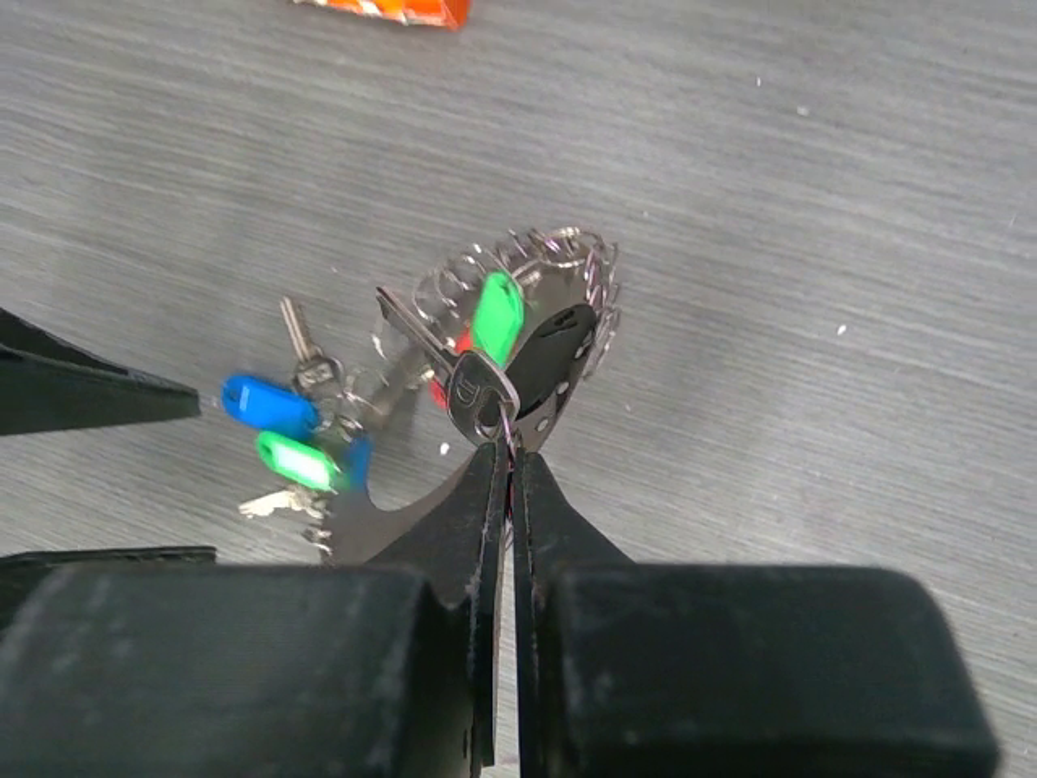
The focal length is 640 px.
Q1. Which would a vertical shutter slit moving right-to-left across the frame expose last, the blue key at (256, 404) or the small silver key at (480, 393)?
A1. The blue key.

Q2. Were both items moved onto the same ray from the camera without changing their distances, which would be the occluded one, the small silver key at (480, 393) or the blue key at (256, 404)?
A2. The blue key.

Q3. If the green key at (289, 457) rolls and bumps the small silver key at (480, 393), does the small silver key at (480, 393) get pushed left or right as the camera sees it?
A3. Right.

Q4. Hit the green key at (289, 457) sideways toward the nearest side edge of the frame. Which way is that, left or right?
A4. Left.

